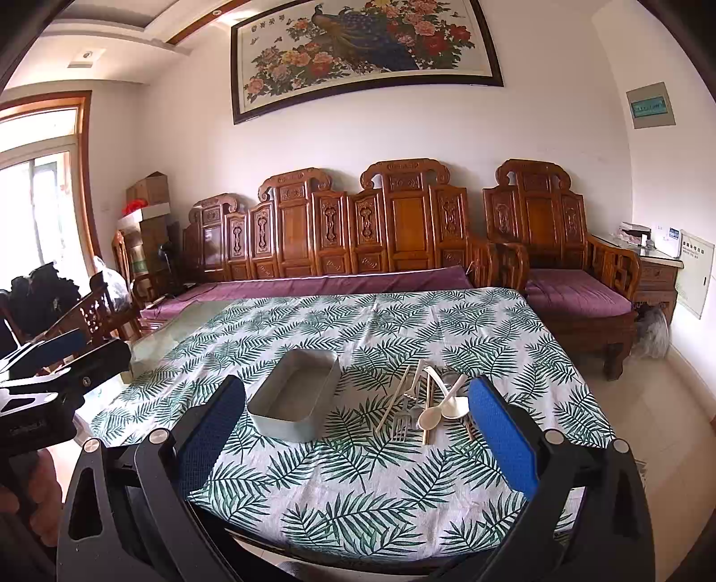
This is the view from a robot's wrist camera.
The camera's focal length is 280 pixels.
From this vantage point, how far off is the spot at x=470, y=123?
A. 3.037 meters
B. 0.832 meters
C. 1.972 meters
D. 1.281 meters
D.

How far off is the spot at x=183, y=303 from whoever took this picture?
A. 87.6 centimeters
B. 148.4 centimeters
B.

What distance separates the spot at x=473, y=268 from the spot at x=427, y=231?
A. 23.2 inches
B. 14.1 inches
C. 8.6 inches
B.

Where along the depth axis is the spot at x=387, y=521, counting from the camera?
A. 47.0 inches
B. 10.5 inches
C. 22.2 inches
B.

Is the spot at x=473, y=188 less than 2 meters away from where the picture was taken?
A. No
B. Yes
B.

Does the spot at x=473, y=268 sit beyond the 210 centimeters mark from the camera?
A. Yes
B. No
B.

